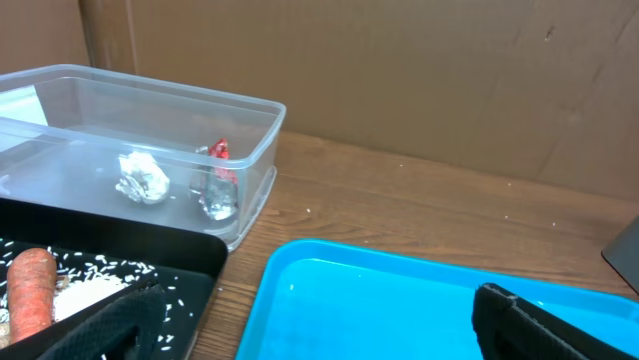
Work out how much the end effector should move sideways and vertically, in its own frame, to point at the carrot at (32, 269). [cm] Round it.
Left 22 cm / down 9 cm.

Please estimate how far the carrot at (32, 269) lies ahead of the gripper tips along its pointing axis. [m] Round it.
0.12 m.

